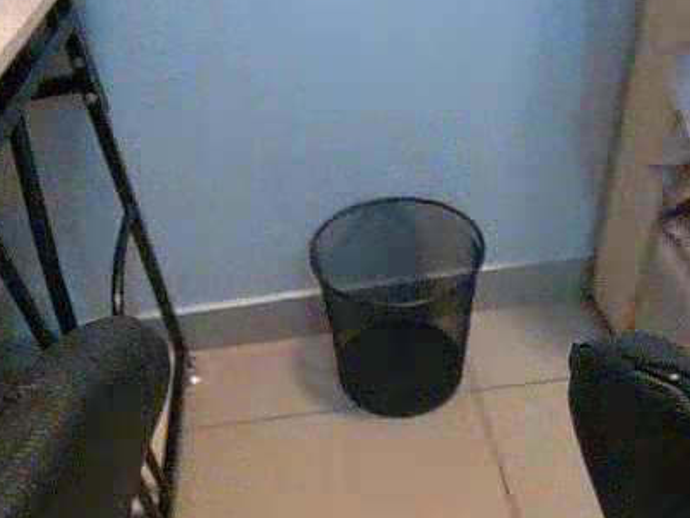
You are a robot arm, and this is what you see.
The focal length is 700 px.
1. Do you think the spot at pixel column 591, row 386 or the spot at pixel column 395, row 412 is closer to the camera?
The spot at pixel column 591, row 386.
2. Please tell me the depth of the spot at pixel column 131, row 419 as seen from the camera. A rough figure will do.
Approx. 8 cm.
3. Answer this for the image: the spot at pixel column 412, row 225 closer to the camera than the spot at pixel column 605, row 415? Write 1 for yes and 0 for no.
0
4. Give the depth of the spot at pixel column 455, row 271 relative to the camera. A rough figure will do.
Approx. 114 cm.
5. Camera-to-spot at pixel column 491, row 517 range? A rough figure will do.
Approx. 94 cm.
